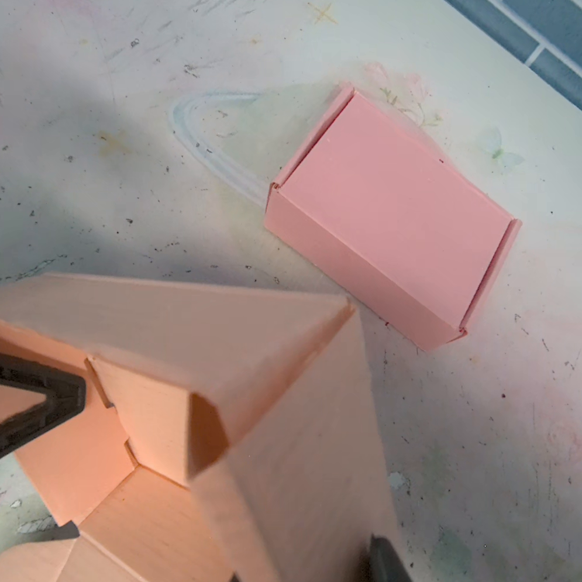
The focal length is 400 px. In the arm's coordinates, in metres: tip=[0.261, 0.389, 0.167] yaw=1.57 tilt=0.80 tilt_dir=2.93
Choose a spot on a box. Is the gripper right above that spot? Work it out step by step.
Box: at (379, 213)
Going straight down, the gripper lands at: (308, 562)
Offset right in the image ≈ 0.072 m
Offset up in the image ≈ 0.170 m
Image right, in the arm's axes = (cos(yaw), sin(yaw)) = (cos(1.57), sin(1.57)) = (0.001, 1.000)
Image up, in the arm's axes = (-sin(yaw), cos(yaw)) = (-1.000, 0.001)
Move = offset right × image right + offset up × image up = 0.072 × (0.001, 1.000) + 0.170 × (-1.000, 0.001) = (-0.170, 0.072) m
New position = tip + move = (0.261, 0.389) + (-0.170, 0.072) = (0.091, 0.461) m
Distance to move = √((-0.170)² + 0.072²) = 0.185 m
Lined up (within 0.02 m)? 0.185 ≥ 0.02, so no
